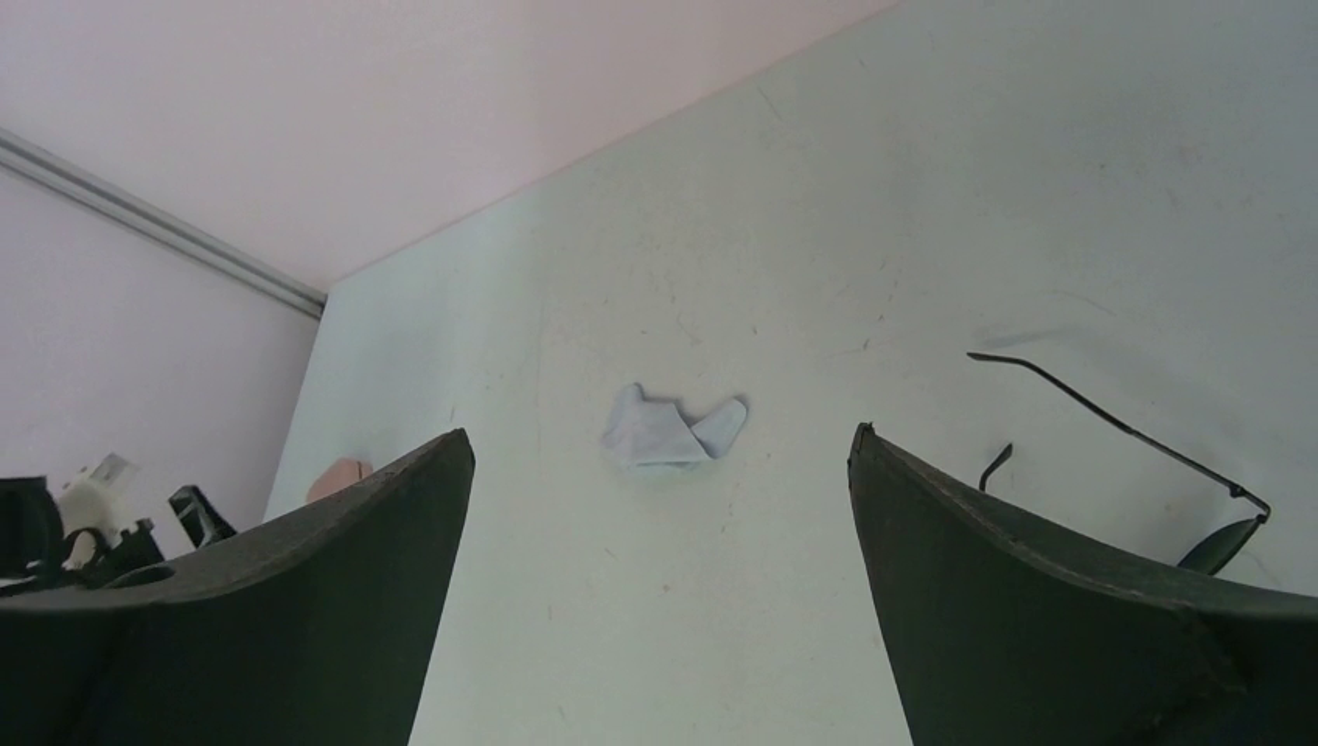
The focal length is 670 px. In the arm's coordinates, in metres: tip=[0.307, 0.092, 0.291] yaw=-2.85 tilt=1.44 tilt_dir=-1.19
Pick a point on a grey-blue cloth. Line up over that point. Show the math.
Grey-blue cloth: pixel (652, 443)
Where the gripper would land: (956, 623)
Offset right in the picture ≈ -0.180 m
Offset up in the picture ≈ 0.140 m
Picture right, in the arm's axes = (cos(yaw), sin(yaw)) = (cos(-2.85), sin(-2.85)) = (-0.958, -0.287)
Picture up, in the arm's axes = (-sin(yaw), cos(yaw)) = (0.287, -0.958)
Move = offset right × picture right + offset up × picture up = -0.180 × (-0.958, -0.287) + 0.140 × (0.287, -0.958) = (0.213, -0.082) m
Target = tip + move = (0.307, 0.092) + (0.213, -0.082) = (0.520, 0.010) m
Length of the move = √(0.213² + (-0.082)²) = 0.228 m
Already lined up (within 0.02 m)? 0.228 ≥ 0.02, so no
